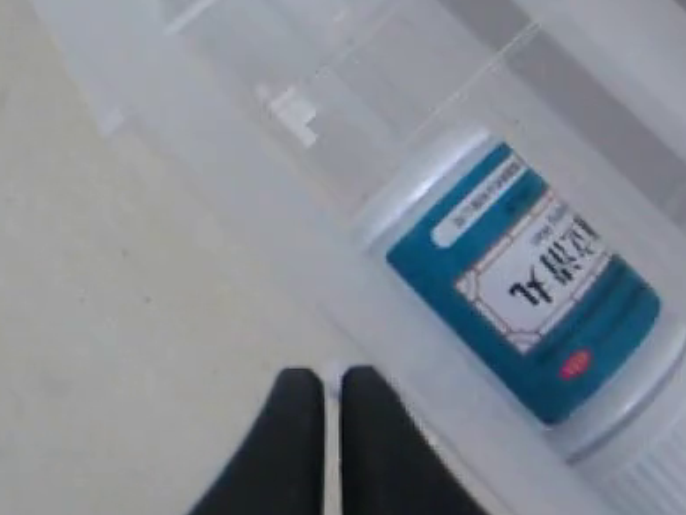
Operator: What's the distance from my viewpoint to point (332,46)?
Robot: 26.2 cm
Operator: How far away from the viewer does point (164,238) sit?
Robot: 33.6 cm
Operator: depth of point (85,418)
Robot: 31.5 cm
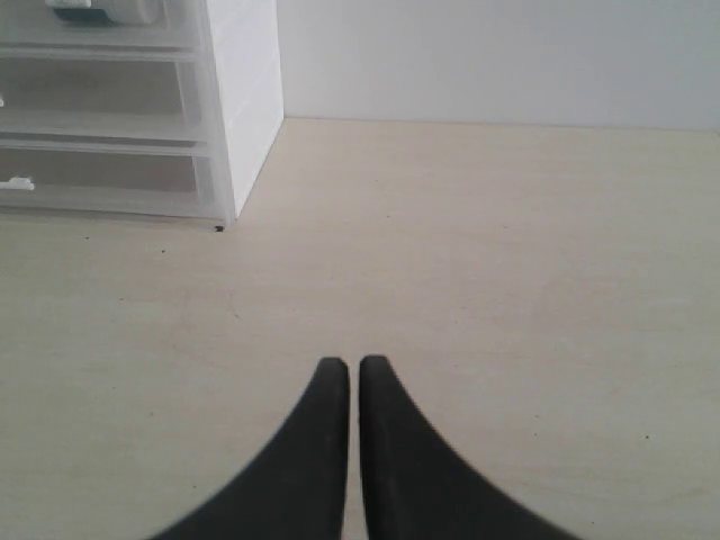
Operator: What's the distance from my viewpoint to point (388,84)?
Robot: 64.1 cm
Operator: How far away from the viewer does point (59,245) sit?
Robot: 45.4 cm
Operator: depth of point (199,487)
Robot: 28.4 cm
